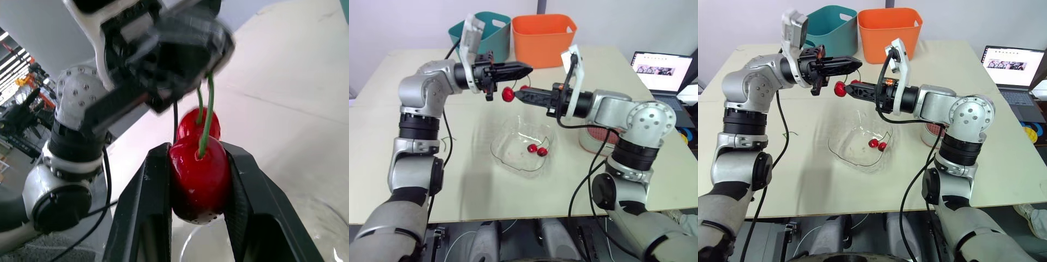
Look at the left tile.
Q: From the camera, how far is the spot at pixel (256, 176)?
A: Approx. 6.7cm.
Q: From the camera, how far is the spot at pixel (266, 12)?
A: Approx. 69.4cm.
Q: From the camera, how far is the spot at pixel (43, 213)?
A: Approx. 22.6cm.
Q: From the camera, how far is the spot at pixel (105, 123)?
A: Approx. 12.4cm.
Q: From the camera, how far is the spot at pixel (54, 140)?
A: Approx. 22.1cm.
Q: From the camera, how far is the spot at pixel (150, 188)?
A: Approx. 6.3cm.
